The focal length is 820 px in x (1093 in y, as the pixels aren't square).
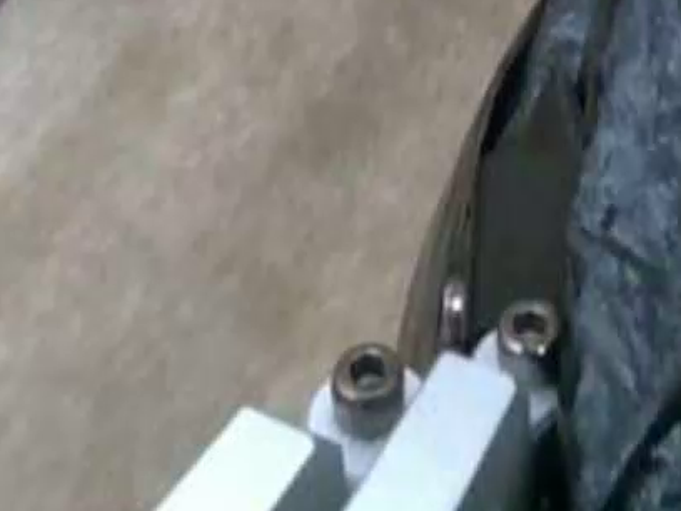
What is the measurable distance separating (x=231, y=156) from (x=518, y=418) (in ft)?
1.491

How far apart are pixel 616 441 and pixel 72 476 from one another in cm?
40.7

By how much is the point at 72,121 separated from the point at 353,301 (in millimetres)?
198

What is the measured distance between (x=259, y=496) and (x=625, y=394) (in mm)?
40

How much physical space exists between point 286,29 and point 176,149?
9.9 cm

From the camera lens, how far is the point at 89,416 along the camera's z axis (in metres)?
0.470

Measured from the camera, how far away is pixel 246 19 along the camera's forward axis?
0.579m

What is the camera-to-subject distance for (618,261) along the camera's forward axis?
9.3cm

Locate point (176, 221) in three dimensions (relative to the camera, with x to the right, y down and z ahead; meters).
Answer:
(-0.093, -0.017, 0.515)

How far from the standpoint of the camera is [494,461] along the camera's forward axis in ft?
0.278

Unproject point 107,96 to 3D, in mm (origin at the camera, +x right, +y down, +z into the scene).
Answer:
(-143, -78, 554)

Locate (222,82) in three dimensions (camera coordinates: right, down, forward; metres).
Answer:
(-0.074, -0.086, 0.556)

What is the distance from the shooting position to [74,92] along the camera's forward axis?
556mm

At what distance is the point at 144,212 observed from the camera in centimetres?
51.8

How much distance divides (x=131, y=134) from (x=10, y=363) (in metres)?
0.122

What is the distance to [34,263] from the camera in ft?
1.664

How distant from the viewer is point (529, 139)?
12.0cm

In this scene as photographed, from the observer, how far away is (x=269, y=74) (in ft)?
1.831
